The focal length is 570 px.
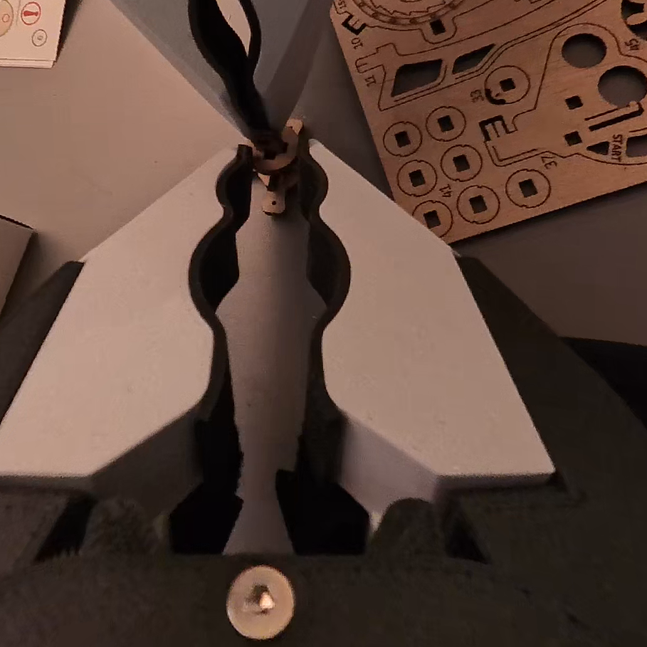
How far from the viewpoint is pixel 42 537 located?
0.063 meters

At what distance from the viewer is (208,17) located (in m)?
0.114

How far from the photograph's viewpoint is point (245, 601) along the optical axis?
0.058 metres

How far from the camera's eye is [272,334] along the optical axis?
0.159 meters

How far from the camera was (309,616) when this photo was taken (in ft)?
0.184

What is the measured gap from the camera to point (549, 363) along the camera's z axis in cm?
8.2

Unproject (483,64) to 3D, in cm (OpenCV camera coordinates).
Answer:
(4.4, -7.3, 15.0)

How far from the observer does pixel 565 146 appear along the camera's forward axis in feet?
0.474

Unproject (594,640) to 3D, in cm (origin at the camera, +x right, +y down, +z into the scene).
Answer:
(2.2, 2.5, 5.6)

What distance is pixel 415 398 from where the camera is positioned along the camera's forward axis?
0.077 m

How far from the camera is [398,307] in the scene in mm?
89
